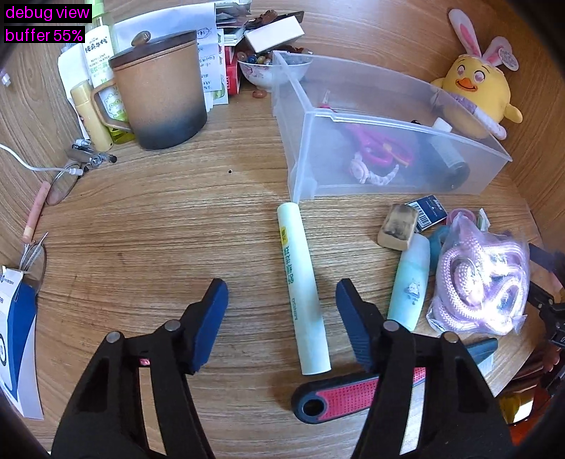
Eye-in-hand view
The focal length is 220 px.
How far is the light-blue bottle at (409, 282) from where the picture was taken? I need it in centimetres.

11.7 cm.

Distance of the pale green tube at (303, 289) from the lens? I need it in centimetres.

11.3 cm.

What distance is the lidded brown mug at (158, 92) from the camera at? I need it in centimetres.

13.9 cm.

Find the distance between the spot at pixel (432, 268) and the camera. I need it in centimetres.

13.0 cm.

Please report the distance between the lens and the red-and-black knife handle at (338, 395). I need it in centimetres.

8.1 cm.

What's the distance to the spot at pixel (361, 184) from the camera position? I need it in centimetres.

15.6 cm.

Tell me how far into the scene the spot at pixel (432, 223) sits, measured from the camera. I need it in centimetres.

15.2 cm.

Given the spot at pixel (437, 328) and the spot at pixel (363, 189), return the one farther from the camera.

The spot at pixel (363, 189).

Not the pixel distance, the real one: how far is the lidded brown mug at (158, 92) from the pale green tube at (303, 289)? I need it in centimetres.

19.5 cm.

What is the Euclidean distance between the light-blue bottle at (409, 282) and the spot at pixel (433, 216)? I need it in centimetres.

7.8 cm.

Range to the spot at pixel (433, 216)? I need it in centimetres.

15.6 cm.

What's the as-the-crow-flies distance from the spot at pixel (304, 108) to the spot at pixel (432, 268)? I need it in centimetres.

13.9 cm.

